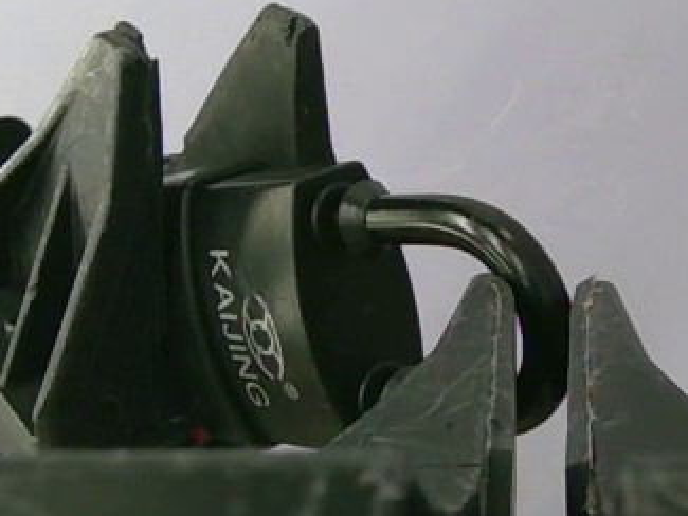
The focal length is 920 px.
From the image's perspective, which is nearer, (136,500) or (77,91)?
(136,500)

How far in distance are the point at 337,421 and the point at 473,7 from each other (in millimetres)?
677

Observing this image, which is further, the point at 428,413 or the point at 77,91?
the point at 77,91

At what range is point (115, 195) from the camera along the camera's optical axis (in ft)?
0.532

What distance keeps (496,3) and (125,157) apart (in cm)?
67.9

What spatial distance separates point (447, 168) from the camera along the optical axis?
76.9cm

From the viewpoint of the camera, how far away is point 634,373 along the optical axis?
0.328ft

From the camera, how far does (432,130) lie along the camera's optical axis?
2.512 feet

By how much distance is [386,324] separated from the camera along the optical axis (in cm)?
15.8

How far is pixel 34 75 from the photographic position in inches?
27.09

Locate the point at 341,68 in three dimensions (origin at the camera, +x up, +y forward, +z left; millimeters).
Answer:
(152, 746, 0)

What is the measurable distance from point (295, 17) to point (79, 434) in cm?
8.3

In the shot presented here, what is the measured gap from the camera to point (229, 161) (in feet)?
0.631

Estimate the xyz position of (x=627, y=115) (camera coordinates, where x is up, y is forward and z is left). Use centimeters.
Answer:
(13.3, 81.7, -26.2)

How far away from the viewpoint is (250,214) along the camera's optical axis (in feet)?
0.514

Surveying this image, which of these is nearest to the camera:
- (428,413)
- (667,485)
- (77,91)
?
(667,485)

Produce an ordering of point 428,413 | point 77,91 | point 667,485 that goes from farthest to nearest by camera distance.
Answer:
1. point 77,91
2. point 428,413
3. point 667,485

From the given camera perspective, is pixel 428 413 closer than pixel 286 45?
Yes

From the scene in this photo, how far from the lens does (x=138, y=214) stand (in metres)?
0.167

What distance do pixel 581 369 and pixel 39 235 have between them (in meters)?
0.116

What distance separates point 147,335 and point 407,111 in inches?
23.82

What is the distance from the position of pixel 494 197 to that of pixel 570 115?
0.108m

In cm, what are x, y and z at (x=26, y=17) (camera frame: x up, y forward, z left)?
(16.8, 68.9, 21.3)
